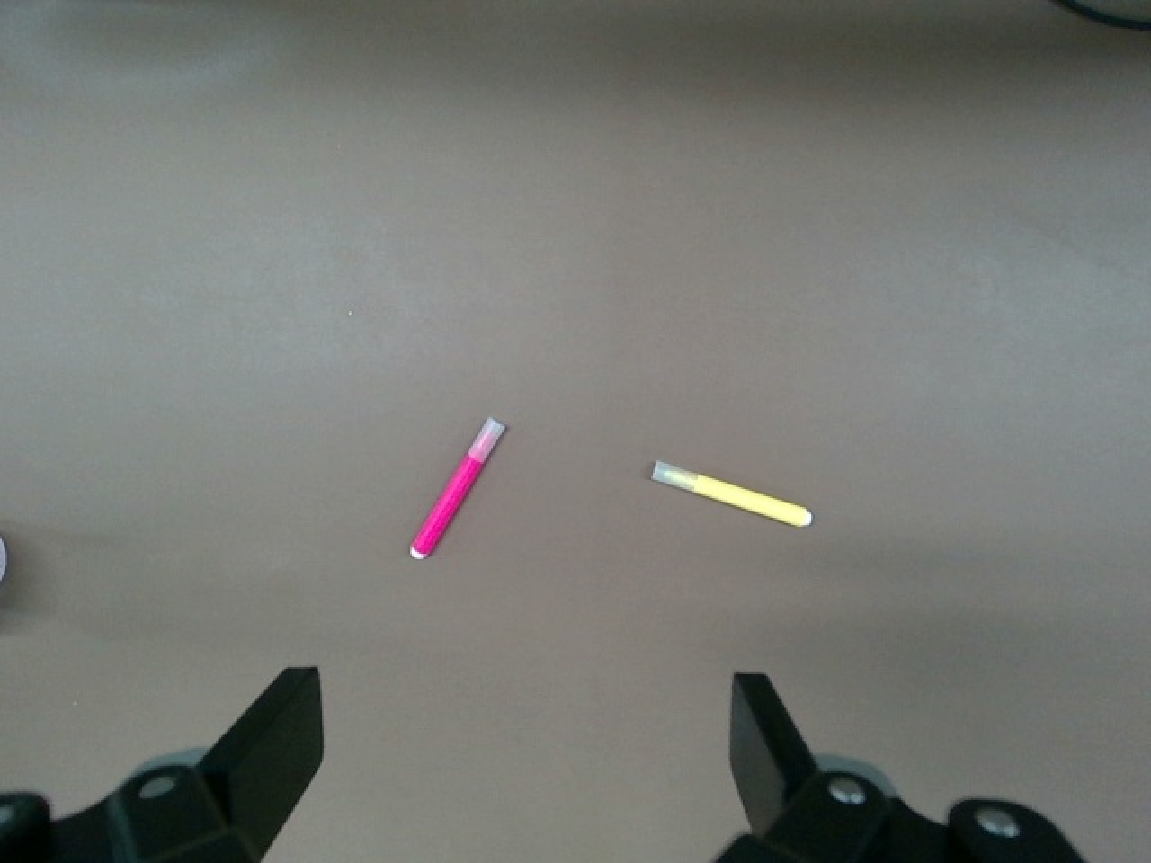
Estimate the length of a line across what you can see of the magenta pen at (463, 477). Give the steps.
Actual size ≈ 13.4 cm
Endpoints: (415, 558), (498, 420)
Size in pixels = sqrt((498 - 415)^2 + (558 - 420)^2) = 161 px
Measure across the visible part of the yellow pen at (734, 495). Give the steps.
Actual size ≈ 13.3 cm
Endpoints: (655, 470), (811, 520)
Size in pixels = sqrt((811 - 655)^2 + (520 - 470)^2) = 164 px
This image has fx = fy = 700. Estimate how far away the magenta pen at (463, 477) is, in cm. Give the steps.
Depth = focal length * actual size / size in pixels = 700 * 13.4 / 161 = 58.3 cm
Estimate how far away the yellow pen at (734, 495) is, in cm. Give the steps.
Depth = focal length * actual size / size in pixels = 700 * 13.3 / 164 = 56.8 cm
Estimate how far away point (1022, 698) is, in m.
0.570
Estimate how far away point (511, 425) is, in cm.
57.9
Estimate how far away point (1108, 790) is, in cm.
57.0
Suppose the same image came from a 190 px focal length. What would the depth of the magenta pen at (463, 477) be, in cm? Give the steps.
Depth = focal length * actual size / size in pixels = 190 * 13.4 / 161 = 15.8 cm
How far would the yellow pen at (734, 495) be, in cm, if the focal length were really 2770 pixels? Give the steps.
Depth = focal length * actual size / size in pixels = 2770 * 13.3 / 164 = 224.6 cm
